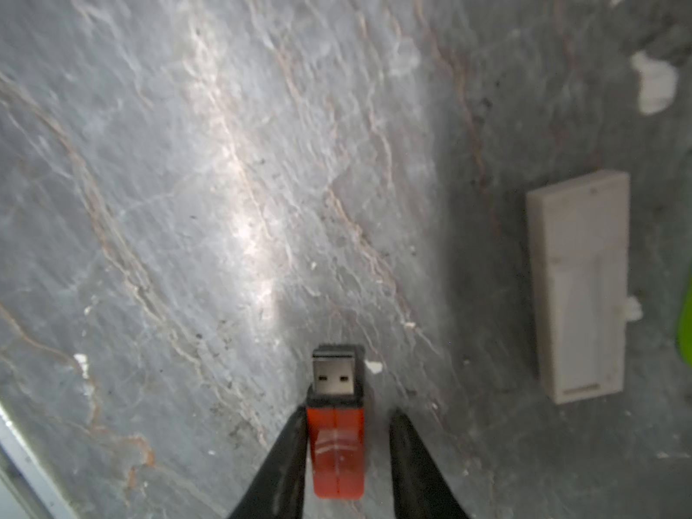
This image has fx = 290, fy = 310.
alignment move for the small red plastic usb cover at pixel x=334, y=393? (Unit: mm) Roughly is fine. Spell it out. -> Six millimetres to the left, seventeen millimetres up
